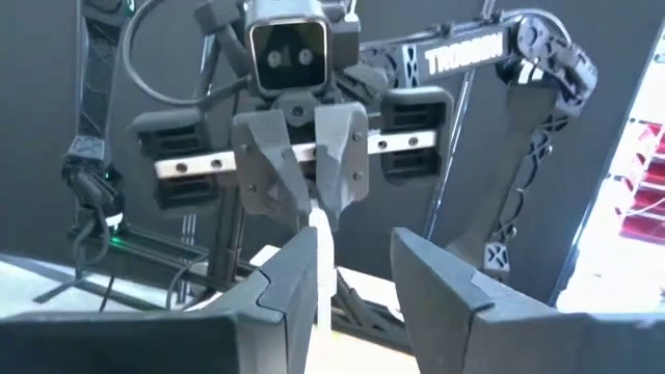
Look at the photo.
The point at (x=468, y=275) sits 7.2 centimetres from the camera.
In the depth comparison of the point at (x=621, y=21) and the point at (x=364, y=58), the closer one is the point at (x=364, y=58).
The range from the camera to the point at (x=387, y=81) is 28.1 centimetres.
From where the picture was taken, the point at (x=225, y=235) is about 49.3 centimetres away.
Seen from the camera, the point at (x=133, y=141) lies at a depth of 18.5 centimetres.
The distance between the lens and the point at (x=516, y=27) is 34.2 centimetres.
The 3D distance between the point at (x=516, y=27) and the point at (x=225, y=235) comes to 44.3 centimetres.
Straight-line distance, the point at (x=133, y=141) to the point at (x=387, y=81): 19.3 centimetres.
